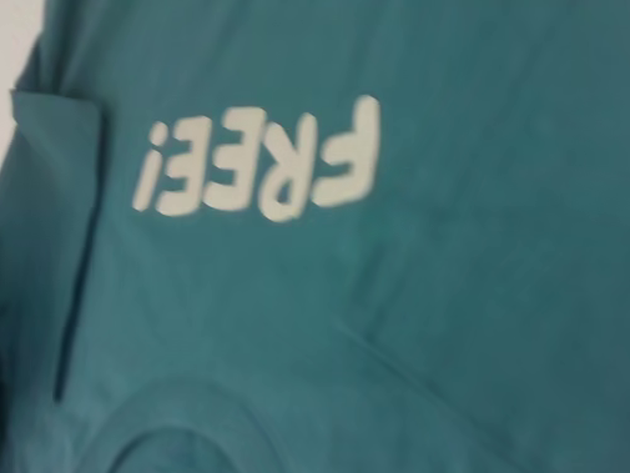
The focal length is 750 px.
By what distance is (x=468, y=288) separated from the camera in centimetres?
28.0

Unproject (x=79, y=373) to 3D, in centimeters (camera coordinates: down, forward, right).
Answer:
(8.0, 44.9, -13.7)

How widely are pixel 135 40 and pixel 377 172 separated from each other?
9.34 inches

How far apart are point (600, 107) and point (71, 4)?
0.419 metres

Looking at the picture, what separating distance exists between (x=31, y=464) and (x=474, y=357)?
1.024 ft

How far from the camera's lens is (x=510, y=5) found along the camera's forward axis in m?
0.294

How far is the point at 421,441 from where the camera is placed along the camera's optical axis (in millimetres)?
281

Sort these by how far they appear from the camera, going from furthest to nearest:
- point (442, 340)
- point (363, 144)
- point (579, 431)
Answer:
1. point (363, 144)
2. point (442, 340)
3. point (579, 431)

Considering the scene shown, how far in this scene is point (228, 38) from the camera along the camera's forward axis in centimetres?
42.0

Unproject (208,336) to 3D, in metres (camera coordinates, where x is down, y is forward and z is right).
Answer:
(0.049, 0.377, -0.052)

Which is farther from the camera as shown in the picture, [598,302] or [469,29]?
[469,29]

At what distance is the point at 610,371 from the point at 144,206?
0.285 m

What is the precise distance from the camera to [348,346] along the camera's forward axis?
1.030ft

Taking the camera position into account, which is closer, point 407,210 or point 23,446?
point 407,210

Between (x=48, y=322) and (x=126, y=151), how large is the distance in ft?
0.388

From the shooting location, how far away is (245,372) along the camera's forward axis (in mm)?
354

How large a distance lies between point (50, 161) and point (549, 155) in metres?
0.355

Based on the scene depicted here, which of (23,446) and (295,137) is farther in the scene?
(23,446)

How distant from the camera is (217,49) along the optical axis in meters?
0.425

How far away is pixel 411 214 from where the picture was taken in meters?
0.306

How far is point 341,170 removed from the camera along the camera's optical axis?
1.110 ft

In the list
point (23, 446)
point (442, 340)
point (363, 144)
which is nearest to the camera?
point (442, 340)

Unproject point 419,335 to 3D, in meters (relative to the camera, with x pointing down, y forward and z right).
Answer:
(0.038, 0.291, 0.040)
